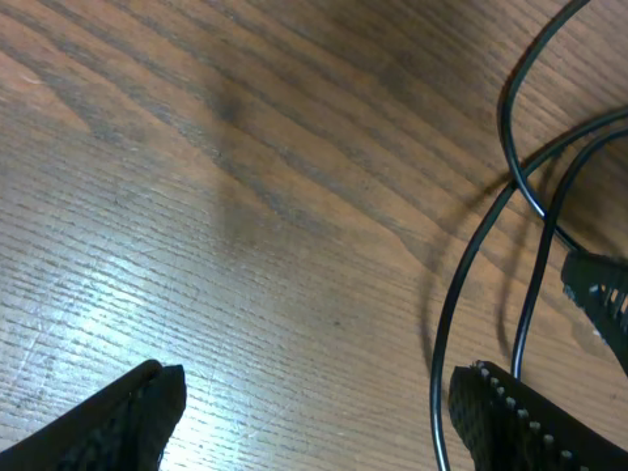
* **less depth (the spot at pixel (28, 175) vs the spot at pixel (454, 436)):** spot at pixel (28, 175)
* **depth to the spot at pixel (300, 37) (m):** 0.169
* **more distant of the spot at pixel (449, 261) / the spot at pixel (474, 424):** spot at pixel (449, 261)
